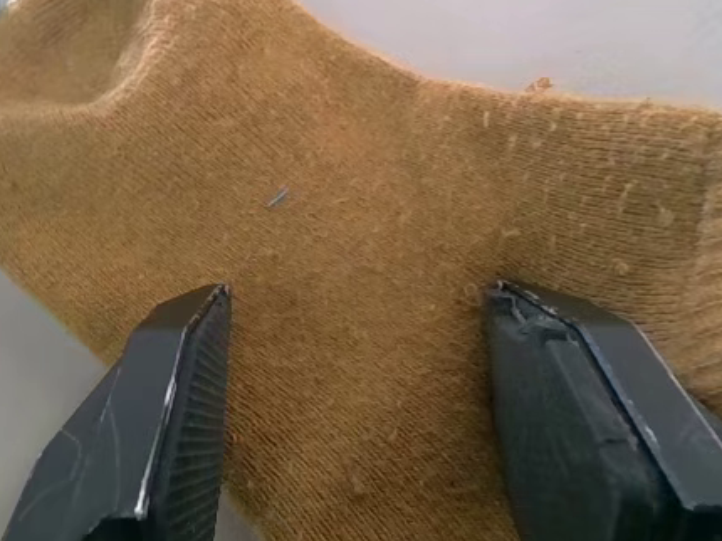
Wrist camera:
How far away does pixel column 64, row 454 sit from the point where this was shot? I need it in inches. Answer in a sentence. It's 2.4 inches away.
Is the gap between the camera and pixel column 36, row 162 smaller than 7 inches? yep
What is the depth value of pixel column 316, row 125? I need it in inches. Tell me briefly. Maybe 4.3 inches.
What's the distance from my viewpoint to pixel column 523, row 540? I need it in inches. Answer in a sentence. I'd say 3.2 inches.
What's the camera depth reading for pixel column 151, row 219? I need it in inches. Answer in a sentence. The depth is 4.1 inches.
